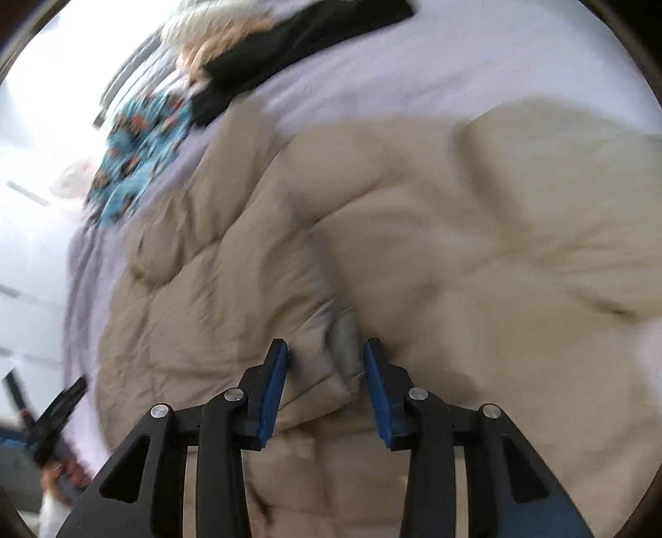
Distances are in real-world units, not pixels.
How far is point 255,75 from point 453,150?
1.246 feet

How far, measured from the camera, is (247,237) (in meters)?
0.142

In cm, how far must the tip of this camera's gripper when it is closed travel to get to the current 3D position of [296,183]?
10.1

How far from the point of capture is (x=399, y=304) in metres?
0.108

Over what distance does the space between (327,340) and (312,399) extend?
0.028m

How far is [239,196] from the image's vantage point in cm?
17.0

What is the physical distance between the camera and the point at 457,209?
0.107m

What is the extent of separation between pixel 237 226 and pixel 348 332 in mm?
95

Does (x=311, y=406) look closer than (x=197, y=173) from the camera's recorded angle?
Yes

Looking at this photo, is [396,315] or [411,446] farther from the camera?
[396,315]

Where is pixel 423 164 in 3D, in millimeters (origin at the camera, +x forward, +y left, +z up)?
(118, -54, 64)

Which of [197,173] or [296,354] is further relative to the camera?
[197,173]

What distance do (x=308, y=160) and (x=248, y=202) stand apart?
5.1 cm

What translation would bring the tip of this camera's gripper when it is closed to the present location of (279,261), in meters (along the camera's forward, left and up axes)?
(0.001, 0.023, 0.048)

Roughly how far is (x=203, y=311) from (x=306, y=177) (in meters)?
0.108

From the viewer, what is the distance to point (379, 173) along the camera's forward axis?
0.127 metres

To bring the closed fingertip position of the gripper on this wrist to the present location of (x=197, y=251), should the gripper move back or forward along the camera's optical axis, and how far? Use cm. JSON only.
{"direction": "forward", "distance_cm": 5.5}

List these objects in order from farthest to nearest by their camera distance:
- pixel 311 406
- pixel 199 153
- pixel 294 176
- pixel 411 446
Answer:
pixel 199 153, pixel 294 176, pixel 311 406, pixel 411 446

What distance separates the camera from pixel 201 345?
0.487 feet

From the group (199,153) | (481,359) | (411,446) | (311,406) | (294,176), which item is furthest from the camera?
(199,153)

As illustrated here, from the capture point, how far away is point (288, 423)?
0.363 ft

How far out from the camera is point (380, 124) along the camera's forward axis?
0.142m

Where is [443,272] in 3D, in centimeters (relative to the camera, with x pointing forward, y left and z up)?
(10.2, -5.3, 0.5)

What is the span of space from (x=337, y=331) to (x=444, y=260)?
0.057 meters

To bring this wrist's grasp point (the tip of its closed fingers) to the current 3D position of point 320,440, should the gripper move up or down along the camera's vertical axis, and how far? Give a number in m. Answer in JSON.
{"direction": "down", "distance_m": 0.042}

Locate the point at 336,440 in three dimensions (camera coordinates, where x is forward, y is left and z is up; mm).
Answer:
(108, -7, -76)

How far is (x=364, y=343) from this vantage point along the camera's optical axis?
11.4 centimetres
